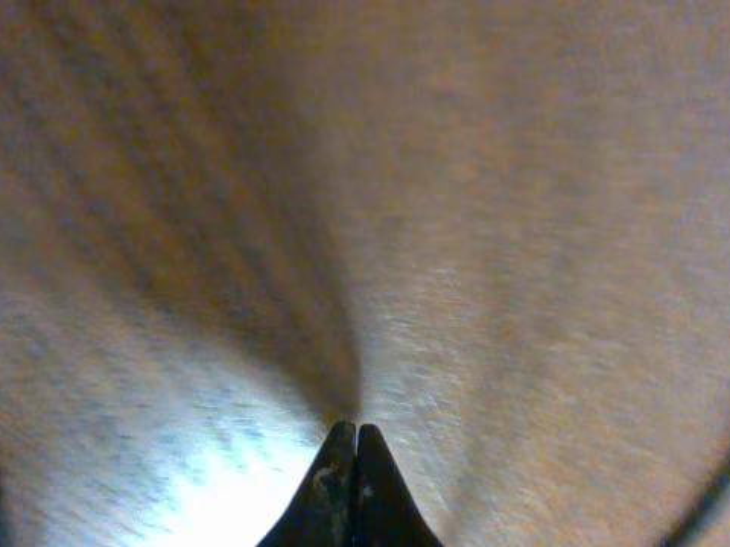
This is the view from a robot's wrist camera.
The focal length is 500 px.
Need to know if point column 376, row 170 is further from the camera than point column 679, row 186. Write 1 for yes and 0 for no.
Answer: 0
From point column 723, row 69, how far is point column 266, row 265? (in inches) Number only.
Answer: 4.0
What's the z-distance of point column 428, row 184 from the camera? (in inches) Number only.
Answer: 3.5
Is point column 543, row 321 or is point column 29, row 310 the farther one from the camera?
Answer: point column 543, row 321
Based on this photo, what's the distance between point column 543, row 321 and point column 29, row 310? (in inches) Number only.
Answer: 3.8
From the camera, how far is point column 723, row 69? (in inches) Number only.
Answer: 4.0
